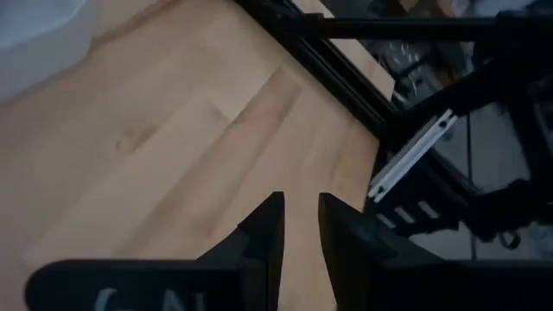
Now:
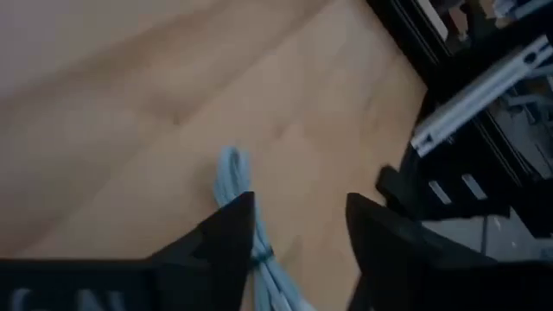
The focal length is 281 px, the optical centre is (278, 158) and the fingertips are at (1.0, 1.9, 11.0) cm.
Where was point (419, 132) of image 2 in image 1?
[374, 184]
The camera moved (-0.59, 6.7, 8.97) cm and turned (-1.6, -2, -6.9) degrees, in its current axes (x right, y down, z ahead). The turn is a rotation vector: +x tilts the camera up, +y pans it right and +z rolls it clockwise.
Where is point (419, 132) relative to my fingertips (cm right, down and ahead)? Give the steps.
Same point in image 1: (374, 184)
Lens distortion: small
Corrected for the turn = (374, 184) rotated by (1.6, 2, 6.9) degrees = (381, 188)
Disparity in y = 188 - 132 = 56 px
Pixels from centre = 188 - 158 = 30 px
Depth = (focal length * move down - pixels from centre * move ahead) / disparity = (281 * 6.7 - 30 * 8.97) / 56 = (1882.7 - 269.1) / 56 = 1613.6 / 56 = 28.8 cm
Right of the camera: about 14.6 cm
Down from the camera: about -2.7 cm
Offset = (right, down, depth) - fingertips = (14.6, -2.7, 28.8) - (1.0, 1.9, 11.0) = (13.6, -4.6, 17.8) cm
Between the fingers? no
